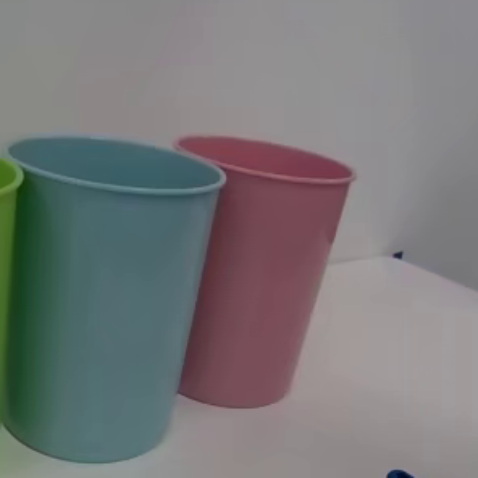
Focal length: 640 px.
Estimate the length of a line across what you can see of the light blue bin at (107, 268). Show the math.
Actual size: about 26.3 cm
Edges: (112, 461), (116, 141)
Apparent size = sqrt((116 - 112)^2 + (461 - 141)^2) = 320 px
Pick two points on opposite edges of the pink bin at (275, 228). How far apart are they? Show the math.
Actual size: about 26.1 cm
Edges: (265, 142), (265, 404)
Apparent size = 404 - 142 = 262 px
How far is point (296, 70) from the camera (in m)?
0.770
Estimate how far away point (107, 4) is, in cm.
59.3
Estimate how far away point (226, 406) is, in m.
0.597
